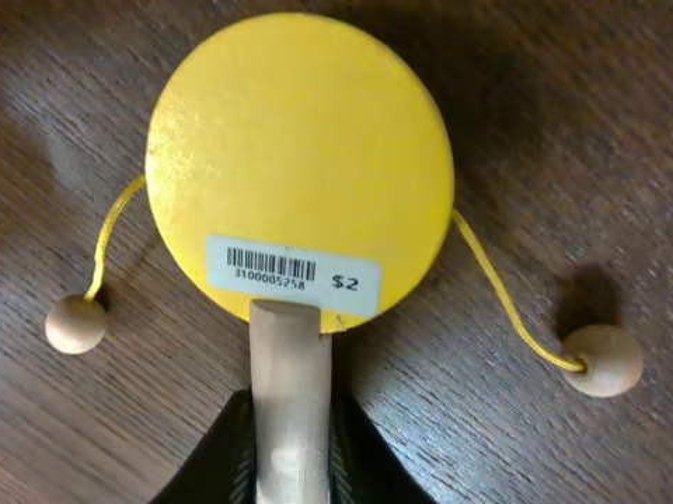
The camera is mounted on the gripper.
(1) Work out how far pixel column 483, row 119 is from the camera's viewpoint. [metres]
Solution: 0.078 metres
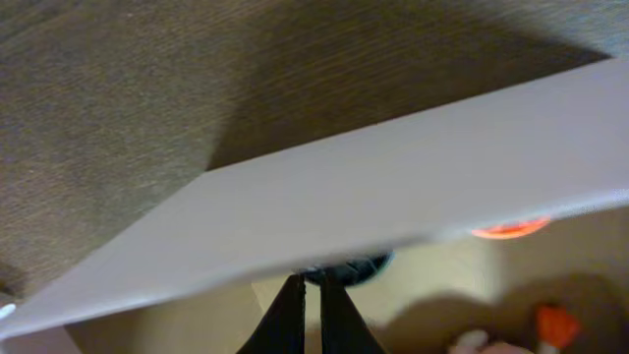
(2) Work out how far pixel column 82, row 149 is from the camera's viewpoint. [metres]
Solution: 0.160 metres
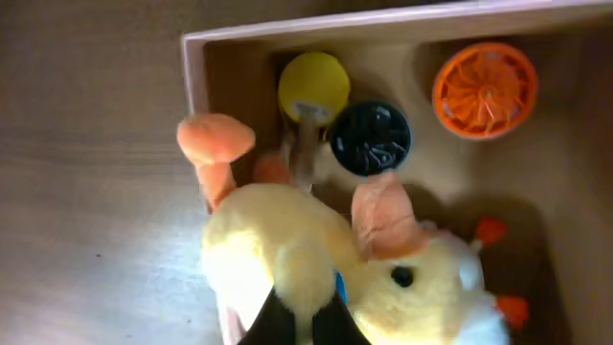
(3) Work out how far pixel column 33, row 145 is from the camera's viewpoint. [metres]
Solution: 0.343 metres
